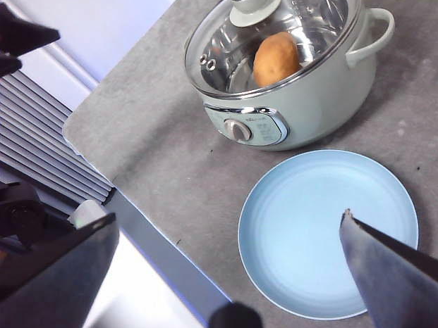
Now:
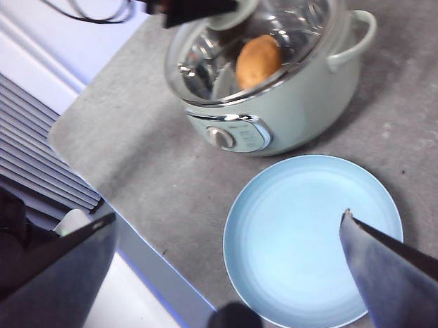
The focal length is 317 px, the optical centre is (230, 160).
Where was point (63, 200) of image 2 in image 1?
[73, 195]
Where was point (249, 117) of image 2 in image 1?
[267, 110]
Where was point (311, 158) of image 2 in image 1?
[327, 152]
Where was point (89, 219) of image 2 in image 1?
[102, 211]
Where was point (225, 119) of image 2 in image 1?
[242, 111]
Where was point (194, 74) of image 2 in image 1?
[213, 66]
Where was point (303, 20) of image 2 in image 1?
[321, 18]
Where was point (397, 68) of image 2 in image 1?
[412, 67]
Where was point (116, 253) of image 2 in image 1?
[127, 244]
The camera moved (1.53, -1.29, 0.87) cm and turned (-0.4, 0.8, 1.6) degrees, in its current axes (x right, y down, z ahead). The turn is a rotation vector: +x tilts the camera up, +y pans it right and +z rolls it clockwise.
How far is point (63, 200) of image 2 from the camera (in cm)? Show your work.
In image 1: (73, 195)
Lens distortion: small
Corrected for the turn = (73, 195) rotated by (0.4, -0.8, -1.6) degrees = (69, 197)
Shift in x = 69 − 63 = 6 px, too small to triangulate
Depth ≈ 157.1 cm
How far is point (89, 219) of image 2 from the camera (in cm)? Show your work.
In image 1: (102, 211)
Lens distortion: small
Corrected for the turn = (102, 211) rotated by (0.4, -0.8, -1.6) degrees = (98, 213)
Shift in x = 98 − 89 = 9 px, too small to triangulate
Depth ≈ 59.2 cm
